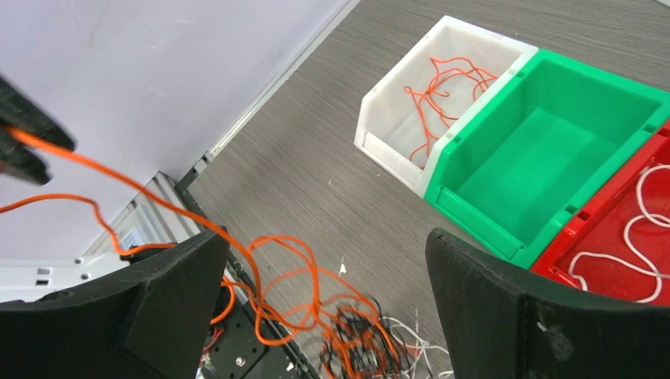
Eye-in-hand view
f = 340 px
[request] Pushing the green plastic bin at (570,118) rightward: does that bring it nearer the image centre?
[reply] No
[request] Would it be wrong to say the part of the red plastic bin at (617,280) is in the right half of the picture?
[reply] No
